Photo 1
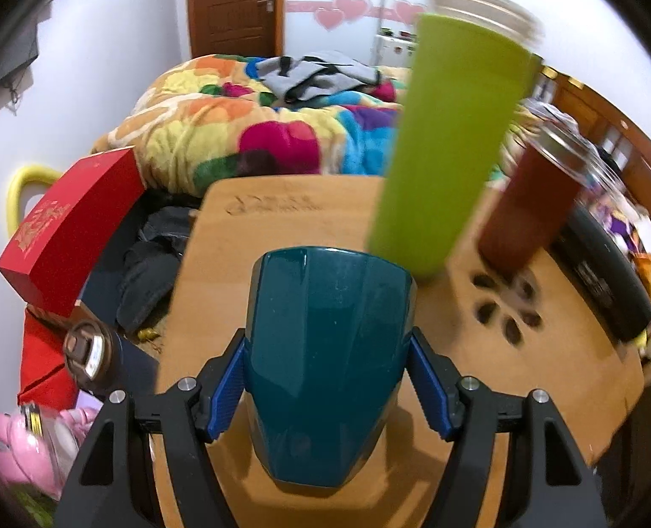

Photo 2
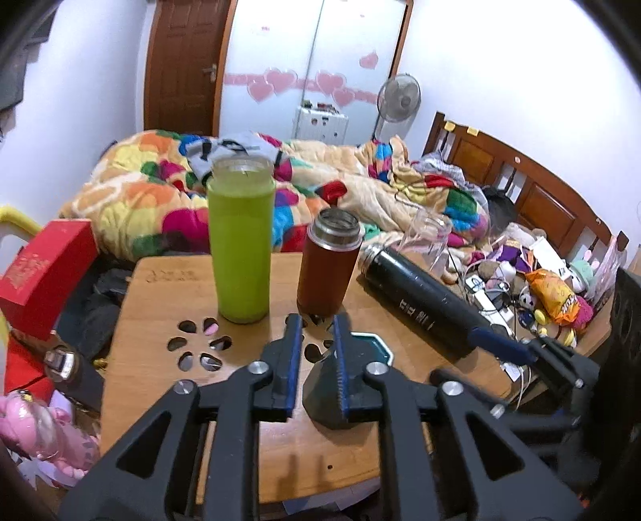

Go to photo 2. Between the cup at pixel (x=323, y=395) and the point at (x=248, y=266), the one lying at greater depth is the point at (x=248, y=266).
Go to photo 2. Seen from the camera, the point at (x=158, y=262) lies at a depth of 0.327 metres.
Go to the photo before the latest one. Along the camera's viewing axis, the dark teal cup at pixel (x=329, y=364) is 0.077 metres out.
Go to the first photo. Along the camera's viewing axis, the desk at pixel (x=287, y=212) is 0.220 metres out.
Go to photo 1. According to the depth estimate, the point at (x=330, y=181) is 0.253 metres from the camera.
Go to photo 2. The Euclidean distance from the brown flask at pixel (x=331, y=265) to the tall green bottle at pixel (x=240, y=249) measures 0.094 metres.
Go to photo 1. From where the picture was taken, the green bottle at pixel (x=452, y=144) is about 0.098 metres away.
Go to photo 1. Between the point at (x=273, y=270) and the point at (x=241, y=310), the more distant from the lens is the point at (x=241, y=310).
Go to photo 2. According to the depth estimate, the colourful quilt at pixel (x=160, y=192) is 0.482 metres from the camera.
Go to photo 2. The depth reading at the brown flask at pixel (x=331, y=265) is 0.257 metres.
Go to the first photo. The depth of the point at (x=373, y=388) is 0.080 metres.
